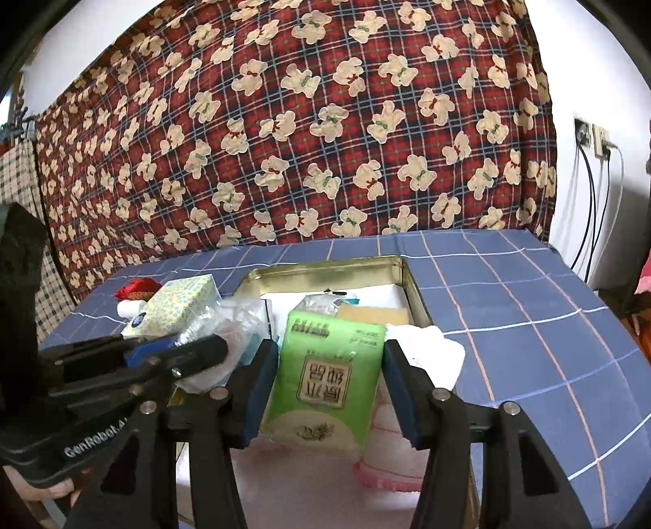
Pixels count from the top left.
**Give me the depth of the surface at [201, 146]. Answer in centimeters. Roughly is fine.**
43 cm

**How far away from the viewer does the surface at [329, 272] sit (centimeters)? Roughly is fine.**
32 cm

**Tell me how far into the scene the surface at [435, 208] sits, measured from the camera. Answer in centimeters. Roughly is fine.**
46 cm

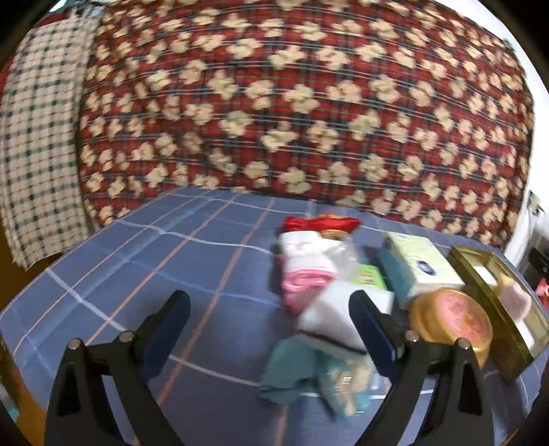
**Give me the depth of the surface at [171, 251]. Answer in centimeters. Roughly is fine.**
28 cm

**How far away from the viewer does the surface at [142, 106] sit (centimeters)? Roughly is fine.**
46 cm

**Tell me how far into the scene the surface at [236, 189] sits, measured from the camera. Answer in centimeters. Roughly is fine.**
56 cm

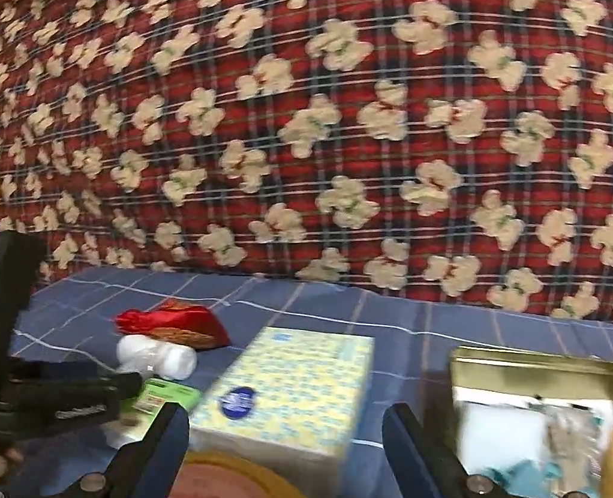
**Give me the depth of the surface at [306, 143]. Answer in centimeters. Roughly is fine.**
46 cm

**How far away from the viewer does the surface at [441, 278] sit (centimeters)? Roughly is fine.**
48 cm

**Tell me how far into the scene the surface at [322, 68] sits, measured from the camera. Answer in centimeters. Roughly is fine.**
42 cm

